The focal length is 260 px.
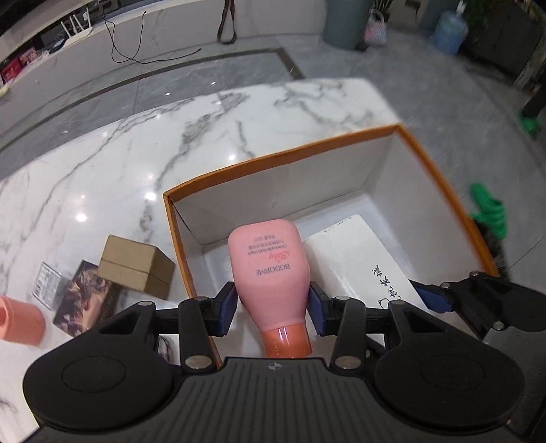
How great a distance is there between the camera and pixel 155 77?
1048 millimetres

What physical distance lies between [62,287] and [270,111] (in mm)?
332

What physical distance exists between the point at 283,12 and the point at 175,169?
4.863 ft

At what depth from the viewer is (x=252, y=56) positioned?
112.9cm

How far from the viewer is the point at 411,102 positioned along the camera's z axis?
39.81 inches

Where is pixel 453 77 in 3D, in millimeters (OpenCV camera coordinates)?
(1287, -1074, 1234)

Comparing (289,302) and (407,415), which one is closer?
(407,415)

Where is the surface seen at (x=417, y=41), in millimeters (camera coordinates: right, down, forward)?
(1220, -1572, 1454)

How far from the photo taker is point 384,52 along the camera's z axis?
1250mm

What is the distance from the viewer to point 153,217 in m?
0.244

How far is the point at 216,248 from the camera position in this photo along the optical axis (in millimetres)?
241

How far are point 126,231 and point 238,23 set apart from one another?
4.862 feet

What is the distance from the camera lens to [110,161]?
0.273 m

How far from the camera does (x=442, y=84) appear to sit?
115.0 centimetres

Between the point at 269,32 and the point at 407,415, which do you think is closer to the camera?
the point at 407,415

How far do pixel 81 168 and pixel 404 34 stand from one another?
2.409 meters

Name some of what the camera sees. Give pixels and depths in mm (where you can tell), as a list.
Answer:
- pink BODORME bottle (270,266)
- small silver pack (46,283)
- orange-rimmed white box (283,153)
- green slipper (488,211): 716 mm
- salmon cup (19,320)
- brown cardboard box (137,269): 187 mm

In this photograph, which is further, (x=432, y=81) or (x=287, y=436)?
(x=432, y=81)
